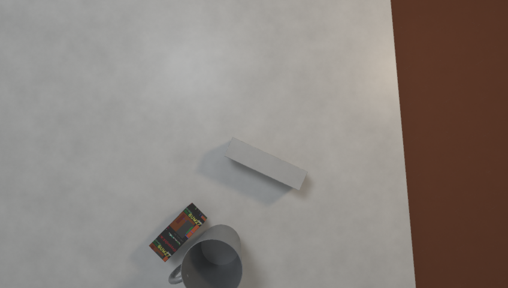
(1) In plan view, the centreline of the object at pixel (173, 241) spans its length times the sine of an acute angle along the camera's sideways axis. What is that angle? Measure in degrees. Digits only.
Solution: 46
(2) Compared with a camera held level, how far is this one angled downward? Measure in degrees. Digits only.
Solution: 88
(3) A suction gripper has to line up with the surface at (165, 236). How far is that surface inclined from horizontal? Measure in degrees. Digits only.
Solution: 0
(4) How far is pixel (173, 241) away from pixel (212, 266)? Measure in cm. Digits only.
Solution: 9
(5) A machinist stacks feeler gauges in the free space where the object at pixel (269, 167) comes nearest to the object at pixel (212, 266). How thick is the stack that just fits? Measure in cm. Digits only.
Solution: 12
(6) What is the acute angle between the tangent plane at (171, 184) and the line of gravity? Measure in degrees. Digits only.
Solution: 90
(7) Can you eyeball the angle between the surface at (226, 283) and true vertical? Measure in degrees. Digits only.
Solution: 4
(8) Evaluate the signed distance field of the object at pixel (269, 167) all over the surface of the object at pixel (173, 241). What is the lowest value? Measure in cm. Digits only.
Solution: 11
